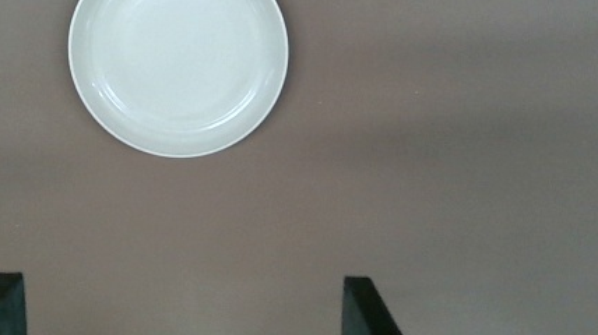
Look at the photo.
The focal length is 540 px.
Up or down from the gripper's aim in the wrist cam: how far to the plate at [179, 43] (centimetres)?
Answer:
up: 6.4
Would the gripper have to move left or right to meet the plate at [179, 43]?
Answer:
left
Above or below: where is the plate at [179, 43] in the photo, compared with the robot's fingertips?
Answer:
above
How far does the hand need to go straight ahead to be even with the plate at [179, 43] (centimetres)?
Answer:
35.0
